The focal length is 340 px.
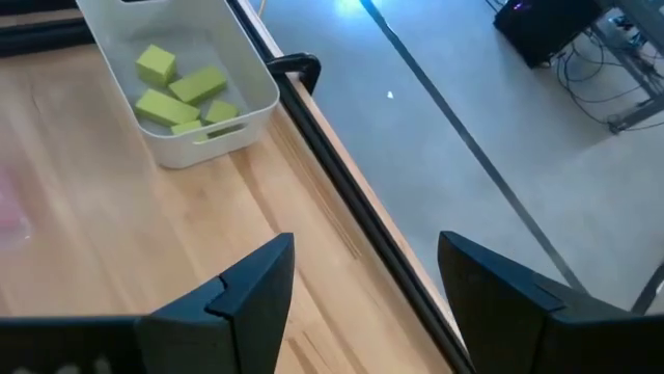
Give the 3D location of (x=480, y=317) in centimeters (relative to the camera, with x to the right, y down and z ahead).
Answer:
(3.4, 3.1, 8.0)

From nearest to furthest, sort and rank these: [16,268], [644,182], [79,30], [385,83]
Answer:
[16,268]
[79,30]
[385,83]
[644,182]

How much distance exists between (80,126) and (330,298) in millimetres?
323

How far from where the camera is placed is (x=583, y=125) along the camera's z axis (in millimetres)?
2246

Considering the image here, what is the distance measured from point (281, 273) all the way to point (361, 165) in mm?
1434

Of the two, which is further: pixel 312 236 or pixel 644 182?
pixel 644 182

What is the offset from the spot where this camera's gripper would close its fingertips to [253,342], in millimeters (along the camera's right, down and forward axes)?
(-28, 14, -39)

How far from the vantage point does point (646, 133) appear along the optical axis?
8.131ft

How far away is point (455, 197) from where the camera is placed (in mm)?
1615

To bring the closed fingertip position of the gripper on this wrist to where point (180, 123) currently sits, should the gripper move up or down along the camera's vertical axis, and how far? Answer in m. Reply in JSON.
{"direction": "up", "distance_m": 0.090}

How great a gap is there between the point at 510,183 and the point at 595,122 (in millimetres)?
1092

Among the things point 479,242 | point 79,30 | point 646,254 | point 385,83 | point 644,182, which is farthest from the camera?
point 644,182

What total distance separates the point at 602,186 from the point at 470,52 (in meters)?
1.161

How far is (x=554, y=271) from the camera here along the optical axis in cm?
164.8

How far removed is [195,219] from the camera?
35.3 cm

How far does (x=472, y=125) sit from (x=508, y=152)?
0.258 m

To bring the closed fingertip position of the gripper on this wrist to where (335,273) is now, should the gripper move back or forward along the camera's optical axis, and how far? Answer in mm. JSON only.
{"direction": "forward", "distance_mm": 274}

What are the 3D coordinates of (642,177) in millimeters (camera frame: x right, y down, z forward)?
(2047, -75, 2245)

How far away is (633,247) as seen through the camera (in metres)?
1.930

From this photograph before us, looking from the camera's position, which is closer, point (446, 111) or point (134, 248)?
point (134, 248)

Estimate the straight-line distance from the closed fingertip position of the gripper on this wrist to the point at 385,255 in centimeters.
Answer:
30.5

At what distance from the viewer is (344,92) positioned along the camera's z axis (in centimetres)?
165.3

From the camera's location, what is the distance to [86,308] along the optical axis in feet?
0.955

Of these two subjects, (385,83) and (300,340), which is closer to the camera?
(300,340)

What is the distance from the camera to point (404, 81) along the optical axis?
1.827 metres

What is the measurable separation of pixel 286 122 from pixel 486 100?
186.4 centimetres

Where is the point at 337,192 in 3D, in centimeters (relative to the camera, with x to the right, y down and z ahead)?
(-0.1, 0.6, 42.7)
